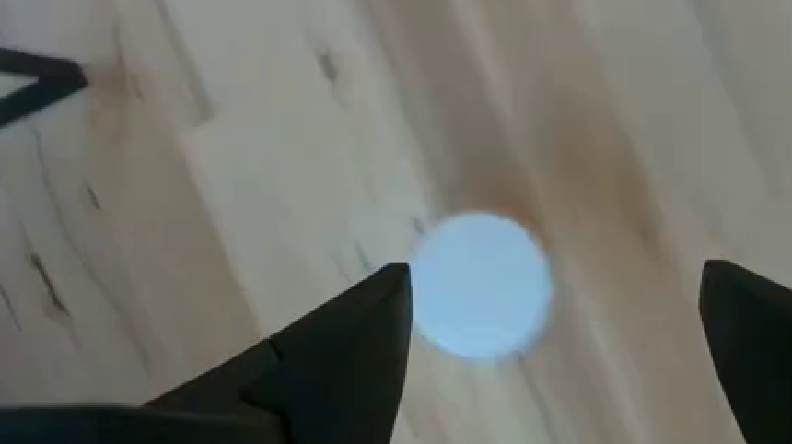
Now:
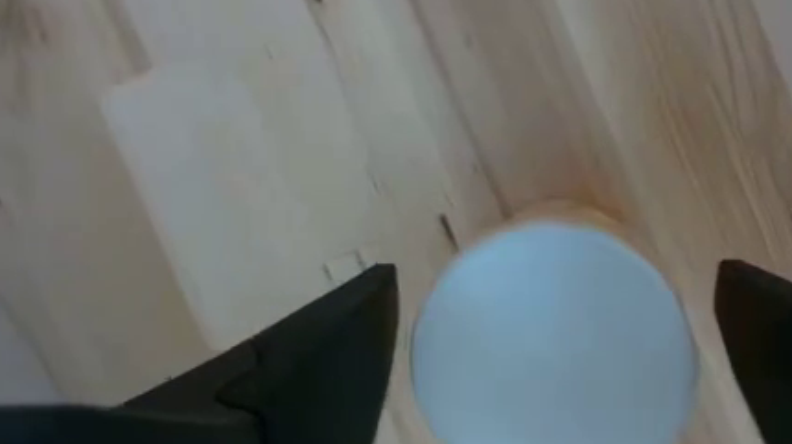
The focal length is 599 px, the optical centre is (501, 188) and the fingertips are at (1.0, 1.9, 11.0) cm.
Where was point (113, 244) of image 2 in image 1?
[185, 238]
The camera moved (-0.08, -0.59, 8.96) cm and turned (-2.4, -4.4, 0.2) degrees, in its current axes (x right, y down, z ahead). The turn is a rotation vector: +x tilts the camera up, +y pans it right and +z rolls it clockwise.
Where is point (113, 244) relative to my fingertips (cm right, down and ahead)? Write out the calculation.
Match in image 1: (185, 238)
Lens distortion: small
With the camera's turn undone = (185, 238) rotated by (2.4, 4.4, -0.2) degrees = (242, 212)
Disparity in x = 242 - 113 = 129 px
Pixels from centre = 242 - 501 = -259 px
Depth = (focal length * move right - pixels from centre * move ahead) / disparity = (599 * (-0.08) - (-259) * 8.96) / 129 = (-47.92 - (-2320.64)) / 129 = 2272.72 / 129 = 17.6 cm
Right of the camera ~ -11.6 cm
Down from the camera ~ 1.7 cm
Offset = (right, down, depth) - fingertips = (-11.6, 1.7, 17.6) - (1.0, 1.9, 11.0) = (-12.6, -0.2, 6.6) cm
Is that point where the fingertips would close? no
